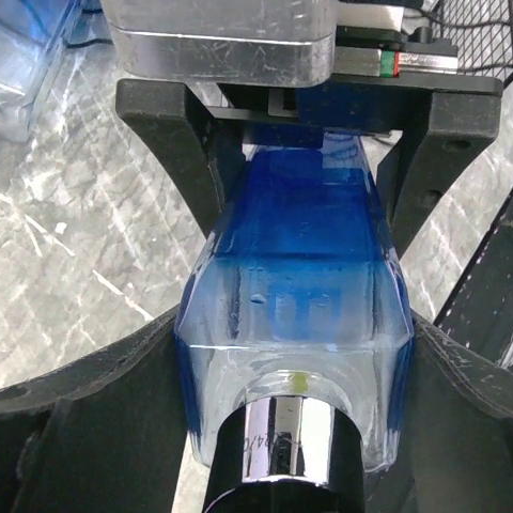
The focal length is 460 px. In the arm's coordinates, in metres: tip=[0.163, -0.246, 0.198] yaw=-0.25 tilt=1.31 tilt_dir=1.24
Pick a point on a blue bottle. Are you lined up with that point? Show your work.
Blue bottle: pixel (293, 321)
Spot straight below the gripper: (300, 313)
Gap right in the picture ≈ -0.012 m
Gap up in the picture ≈ -0.012 m
Picture right, in the arm's axes = (cos(yaw), sin(yaw)) = (cos(-0.25), sin(-0.25)) = (0.969, -0.247)
Picture up, in the arm's axes = (-sin(yaw), cos(yaw)) = (0.247, 0.969)
Move = gap right * picture right + gap up * picture up = -0.012 * (0.969, -0.247) + (-0.012) * (0.247, 0.969) = (-0.015, -0.009) m
New position = tip + move = (0.163, -0.246) + (-0.015, -0.009) = (0.148, -0.255) m
Length of the move = sqrt((-0.015)^2 + (-0.009)^2) = 0.017 m
Lined up (within 0.02 m)? 0.017 < 0.02, so yes
